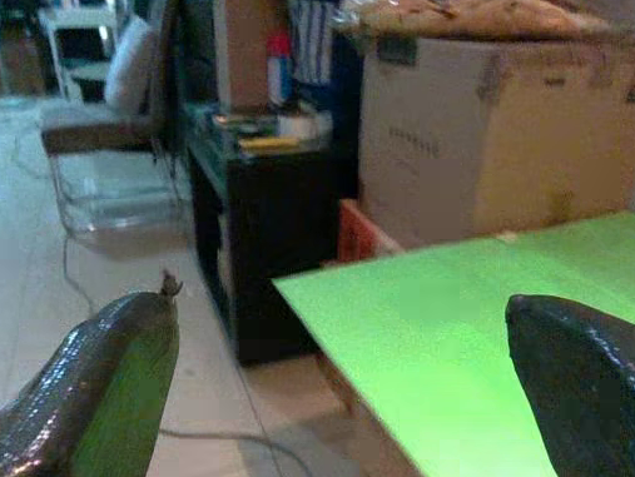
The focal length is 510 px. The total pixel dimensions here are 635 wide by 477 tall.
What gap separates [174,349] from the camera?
0.325 ft

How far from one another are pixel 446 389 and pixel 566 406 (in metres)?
0.363

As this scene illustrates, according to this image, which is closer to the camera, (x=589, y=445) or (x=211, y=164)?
(x=589, y=445)

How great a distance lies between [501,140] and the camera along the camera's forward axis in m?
0.661

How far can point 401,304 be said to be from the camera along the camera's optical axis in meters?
0.540

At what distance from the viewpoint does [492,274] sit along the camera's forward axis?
0.604 m

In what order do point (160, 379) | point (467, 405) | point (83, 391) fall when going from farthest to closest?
point (467, 405) > point (160, 379) > point (83, 391)

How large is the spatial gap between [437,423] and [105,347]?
0.363 meters

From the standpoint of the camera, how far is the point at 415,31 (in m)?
0.767

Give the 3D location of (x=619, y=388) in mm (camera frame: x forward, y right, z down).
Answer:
(69, 41, 21)

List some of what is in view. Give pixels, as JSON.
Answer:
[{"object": "table", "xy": [462, 336]}]

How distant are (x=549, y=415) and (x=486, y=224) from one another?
2.154 feet

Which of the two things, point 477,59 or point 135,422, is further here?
point 477,59

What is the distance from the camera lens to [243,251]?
1.014 meters

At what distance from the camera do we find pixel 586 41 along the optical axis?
0.684m

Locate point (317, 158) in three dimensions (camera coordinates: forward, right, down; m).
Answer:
(0.987, 0.000, -0.153)

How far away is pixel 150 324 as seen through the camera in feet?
0.273

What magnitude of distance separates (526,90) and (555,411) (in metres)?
0.639
